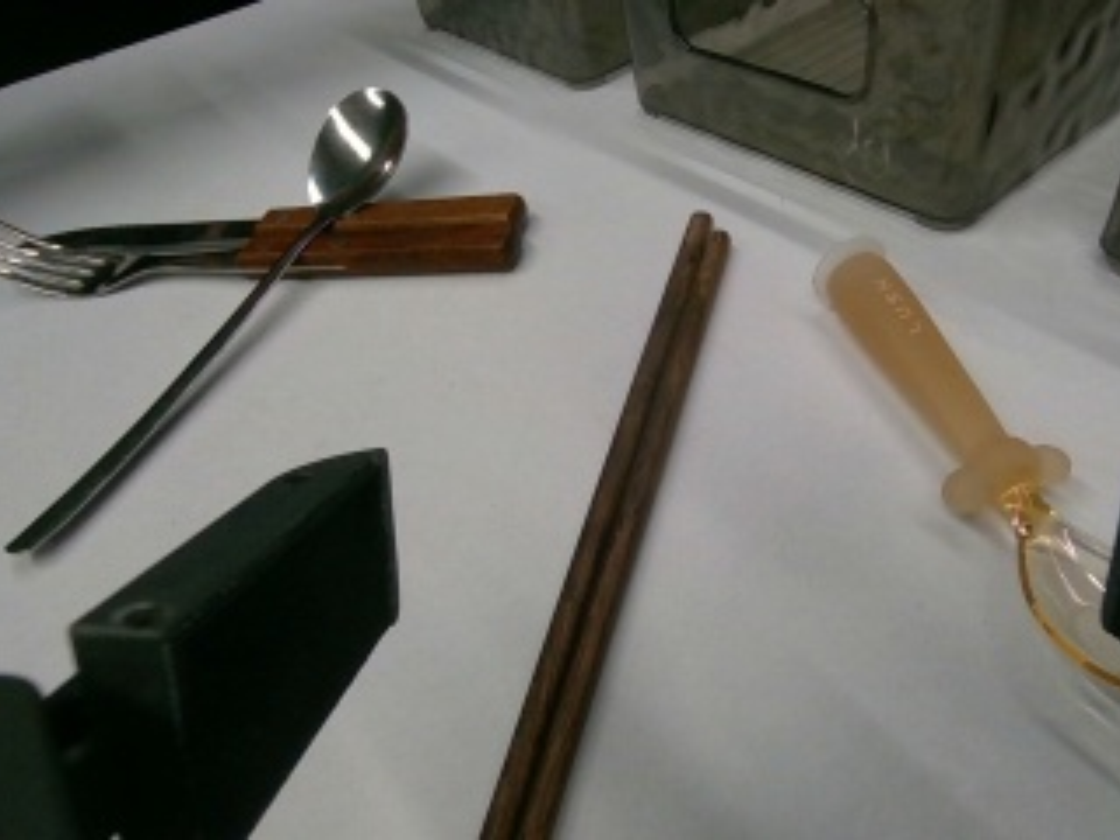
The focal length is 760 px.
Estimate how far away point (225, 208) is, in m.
0.30
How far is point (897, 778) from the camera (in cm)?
12.5
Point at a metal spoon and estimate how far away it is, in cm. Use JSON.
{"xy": [365, 131], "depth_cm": 26.3}
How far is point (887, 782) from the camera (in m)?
0.12
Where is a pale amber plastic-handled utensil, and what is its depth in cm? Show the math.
Location: (1002, 474)
Opposite edges: (952, 509), (1035, 445)
Apparent span = √((1035 − 952)² + (509 − 445)²) = 105 px
Real span ≈ 2.1 cm
Distance from the camera = focal length × real span / apparent span = 760 × 2.1 / 105 = 15.2 cm
